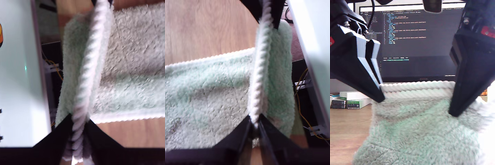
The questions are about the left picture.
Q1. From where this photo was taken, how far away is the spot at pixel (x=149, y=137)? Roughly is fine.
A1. 193 mm

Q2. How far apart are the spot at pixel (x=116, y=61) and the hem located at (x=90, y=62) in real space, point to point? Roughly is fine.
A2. 99 mm

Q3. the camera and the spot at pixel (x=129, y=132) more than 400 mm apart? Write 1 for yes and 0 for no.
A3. 0

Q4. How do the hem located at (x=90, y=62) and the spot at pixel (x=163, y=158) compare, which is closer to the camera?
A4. the spot at pixel (x=163, y=158)

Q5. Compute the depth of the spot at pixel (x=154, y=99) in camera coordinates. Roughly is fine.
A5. 184 mm

